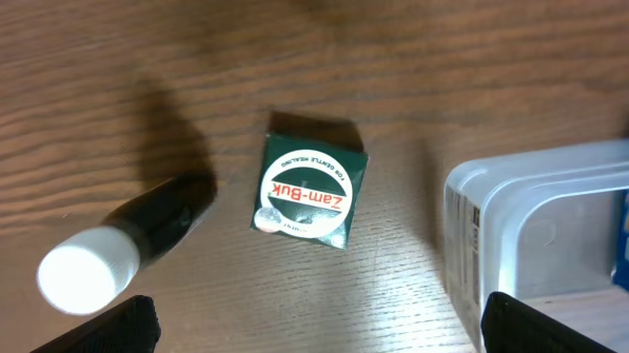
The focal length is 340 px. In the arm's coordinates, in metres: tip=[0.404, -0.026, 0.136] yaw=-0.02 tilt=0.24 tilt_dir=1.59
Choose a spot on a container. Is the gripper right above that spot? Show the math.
Container: at (532, 207)
Spot straight below the gripper: (313, 203)
Error right in the image ~ 0.089 m
Error up in the image ~ 0.019 m
Image right, in the arm's axes = (cos(yaw), sin(yaw)) = (cos(-0.02), sin(-0.02)) = (1.000, -0.020)
Image up, in the arm's axes = (-sin(yaw), cos(yaw)) = (0.020, 1.000)
Move = error right * image right + error up * image up = 0.089 * (1.000, -0.020) + 0.019 * (0.020, 1.000) = (0.089, 0.017) m
New position = tip + move = (0.404, -0.026) + (0.089, 0.017) = (0.493, -0.009) m
Distance to move = sqrt(0.089**2 + 0.017**2) = 0.091 m
Lined up (within 0.02 m)? 0.091 >= 0.02, so no
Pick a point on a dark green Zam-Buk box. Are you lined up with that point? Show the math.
Dark green Zam-Buk box: at (312, 170)
Spot straight below the gripper: (313, 203)
Error right in the image ~ 0.000 m
Error up in the image ~ 0.021 m
Image right, in the arm's axes = (cos(yaw), sin(yaw)) = (cos(-0.02), sin(-0.02)) = (1.000, -0.020)
Image up, in the arm's axes = (-sin(yaw), cos(yaw)) = (0.020, 1.000)
Move = error right * image right + error up * image up = 0.000 * (1.000, -0.020) + 0.021 * (0.020, 1.000) = (0.000, 0.021) m
New position = tip + move = (0.404, -0.026) + (0.000, 0.021) = (0.404, -0.005) m
Distance to move = sqrt(0.000**2 + 0.021**2) = 0.021 m
Lined up (within 0.02 m)? 0.021 >= 0.02, so no
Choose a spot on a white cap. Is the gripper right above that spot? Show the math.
White cap: at (87, 270)
Spot straight below the gripper: (313, 203)
Error right in the image ~ -0.088 m
Error up in the image ~ -0.007 m
Image right, in the arm's axes = (cos(yaw), sin(yaw)) = (cos(-0.02), sin(-0.02)) = (1.000, -0.020)
Image up, in the arm's axes = (-sin(yaw), cos(yaw)) = (0.020, 1.000)
Move = error right * image right + error up * image up = -0.088 * (1.000, -0.020) + (-0.007) * (0.020, 1.000) = (-0.088, -0.005) m
New position = tip + move = (0.404, -0.026) + (-0.088, -0.005) = (0.316, -0.031) m
Distance to move = sqrt((-0.088)**2 + (-0.005)**2) = 0.088 m
Lined up (within 0.02 m)? 0.088 >= 0.02, so no
